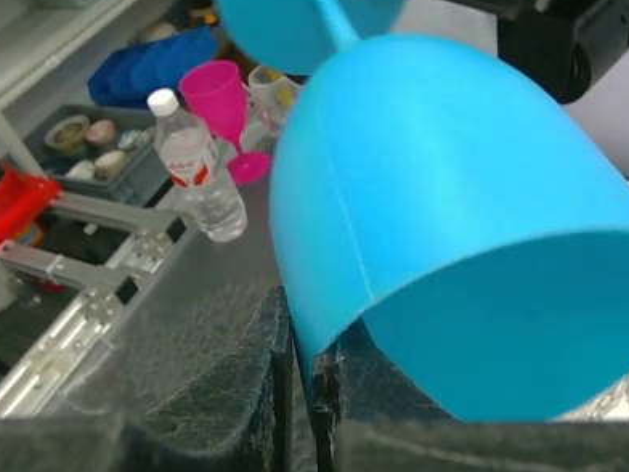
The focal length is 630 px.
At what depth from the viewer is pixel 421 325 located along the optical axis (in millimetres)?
161

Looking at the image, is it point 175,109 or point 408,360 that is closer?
point 408,360

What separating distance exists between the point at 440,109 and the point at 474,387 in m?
0.073

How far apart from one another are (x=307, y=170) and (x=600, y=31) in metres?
0.285

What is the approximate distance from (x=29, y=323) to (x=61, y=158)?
25.46 inches

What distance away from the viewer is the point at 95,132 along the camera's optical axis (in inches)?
95.96

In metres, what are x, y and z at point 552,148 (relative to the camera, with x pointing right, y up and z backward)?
(0.045, 0.017, -0.117)

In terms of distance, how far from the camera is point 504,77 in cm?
14.0

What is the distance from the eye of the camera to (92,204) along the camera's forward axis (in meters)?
0.996

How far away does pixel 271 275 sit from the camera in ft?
2.661

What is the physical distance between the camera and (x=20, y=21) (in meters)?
2.349

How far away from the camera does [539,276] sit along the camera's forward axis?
15.4 centimetres

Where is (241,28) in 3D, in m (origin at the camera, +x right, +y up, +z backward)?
(-0.027, 0.077, -0.234)

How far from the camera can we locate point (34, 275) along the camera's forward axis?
0.927 m

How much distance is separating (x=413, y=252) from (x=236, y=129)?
0.848 m

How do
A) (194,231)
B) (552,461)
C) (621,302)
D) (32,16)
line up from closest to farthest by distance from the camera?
(552,461) → (621,302) → (194,231) → (32,16)

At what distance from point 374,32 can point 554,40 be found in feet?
0.502

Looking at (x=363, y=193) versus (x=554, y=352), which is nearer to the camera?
(x=363, y=193)

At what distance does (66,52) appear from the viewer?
6.932 ft

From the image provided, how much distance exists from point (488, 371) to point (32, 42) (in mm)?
2359

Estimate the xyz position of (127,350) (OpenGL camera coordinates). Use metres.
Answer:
(-0.229, -0.140, -0.787)

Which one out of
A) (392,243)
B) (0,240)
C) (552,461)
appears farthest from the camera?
(0,240)
